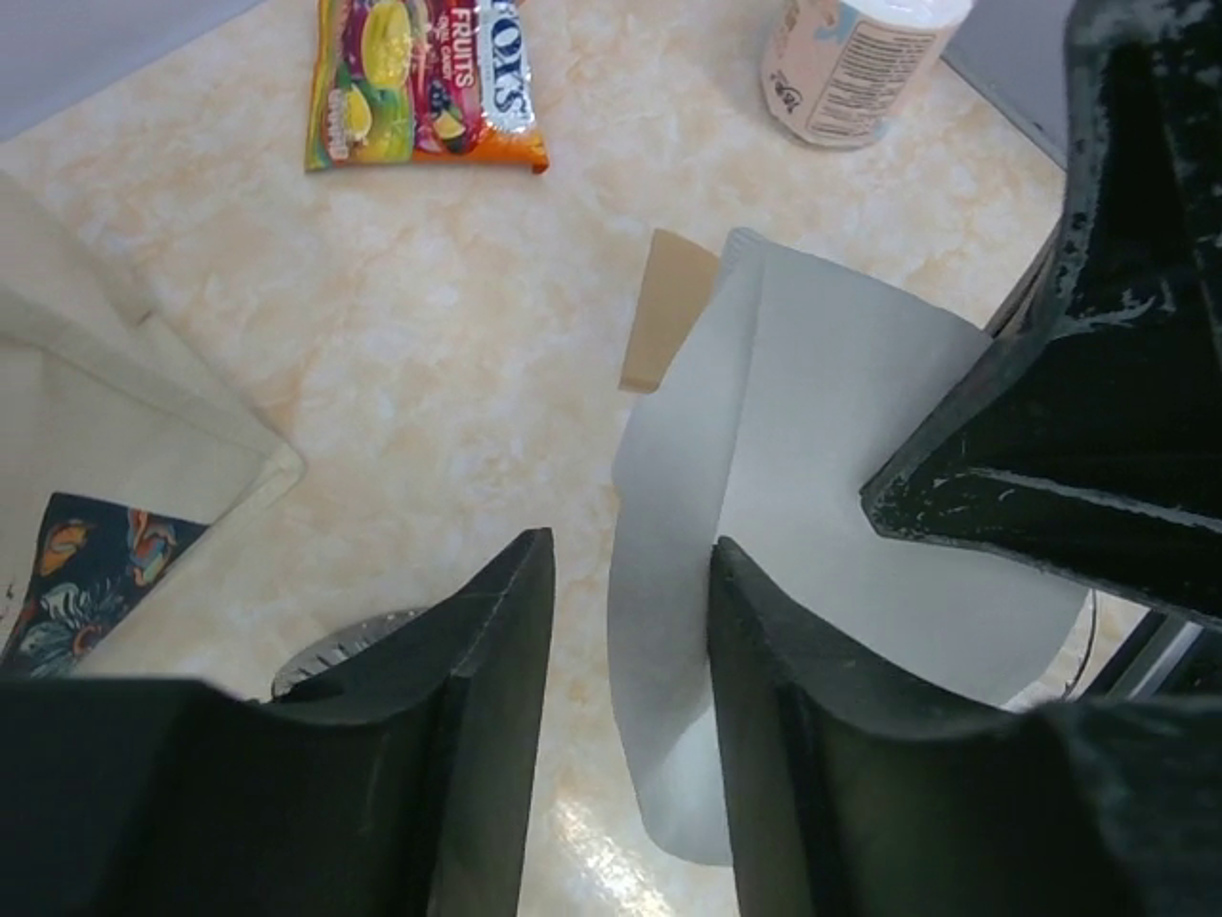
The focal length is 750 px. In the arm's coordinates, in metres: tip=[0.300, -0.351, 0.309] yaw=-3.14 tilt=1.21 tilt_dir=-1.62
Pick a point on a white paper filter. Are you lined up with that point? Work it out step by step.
White paper filter: pixel (808, 371)
Spot straight below the gripper: (625, 555)
Gap right in the picture ≈ 0.033 m
Gap up in the picture ≈ 0.033 m
Picture right, in the arm's axes = (cos(yaw), sin(yaw)) = (cos(-3.14), sin(-3.14)) = (-1.000, -0.002)
Picture up, in the arm's axes = (-sin(yaw), cos(yaw)) = (0.002, -1.000)
Move = gap right · picture right + gap up · picture up = 0.033 · (-1.000, -0.002) + 0.033 · (0.002, -1.000) = (-0.033, -0.033) m
Goal = tip + move = (0.300, -0.351) + (-0.033, -0.033) = (0.267, -0.384) m
Distance to move = √((-0.033)² + (-0.033)²) = 0.047 m
Lined up (within 0.02 m)? 0.047 ≥ 0.02, so no
